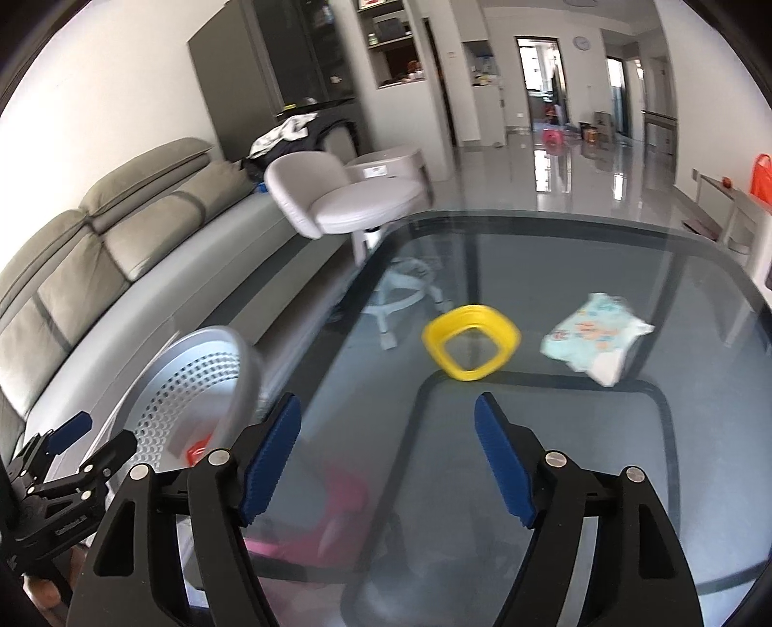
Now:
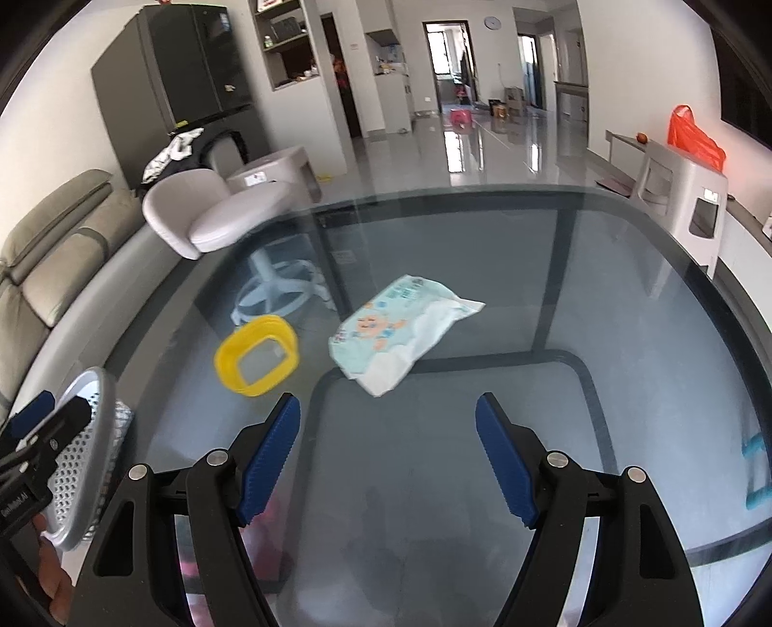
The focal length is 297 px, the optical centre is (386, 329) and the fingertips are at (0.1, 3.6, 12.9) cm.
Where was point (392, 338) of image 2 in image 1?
[612, 342]
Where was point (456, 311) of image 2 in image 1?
[638, 329]
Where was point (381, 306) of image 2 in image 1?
[593, 315]
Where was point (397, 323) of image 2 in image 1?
[612, 331]
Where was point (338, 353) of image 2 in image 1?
[557, 349]
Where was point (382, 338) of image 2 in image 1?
[603, 342]
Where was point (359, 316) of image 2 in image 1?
[576, 320]
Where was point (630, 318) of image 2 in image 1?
[706, 361]
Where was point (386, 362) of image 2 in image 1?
[609, 361]
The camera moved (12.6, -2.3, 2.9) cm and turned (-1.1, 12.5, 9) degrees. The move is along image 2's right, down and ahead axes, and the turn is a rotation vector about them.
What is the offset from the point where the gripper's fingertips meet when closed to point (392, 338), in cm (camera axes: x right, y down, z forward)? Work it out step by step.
Same point in image 1: (612, 342)
Lens distortion: too large to triangulate
Depth ~ 18.7 cm
Right of the camera = (x - centre x) * depth / focal length = (392 - 386) * 18.7 / 297 = 0.4 cm
Down from the camera = (y - centre y) * depth / focal length = (338 - 329) * 18.7 / 297 = 0.6 cm
From the fingertips = (right, down, depth) - fingertips = (0.4, 0.6, 18.7) - (0.1, 3.6, 12.9) = (0.3, -3.0, 5.8) cm
Would the fingertips close on that exact spot? no
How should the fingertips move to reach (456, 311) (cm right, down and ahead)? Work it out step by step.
Same point in image 1: (638, 329)
Lens distortion: too large to triangulate
Depth ~ 20.8 cm
Right of the camera = (x - centre x) * depth / focal length = (456 - 386) * 20.8 / 297 = 4.9 cm
Down from the camera = (y - centre y) * depth / focal length = (311 - 329) * 20.8 / 297 = -1.3 cm
From the fingertips = (right, down, depth) - fingertips = (4.9, -1.3, 20.8) - (0.1, 3.6, 12.9) = (4.8, -4.9, 7.9) cm
Would the fingertips close on that exact spot? no
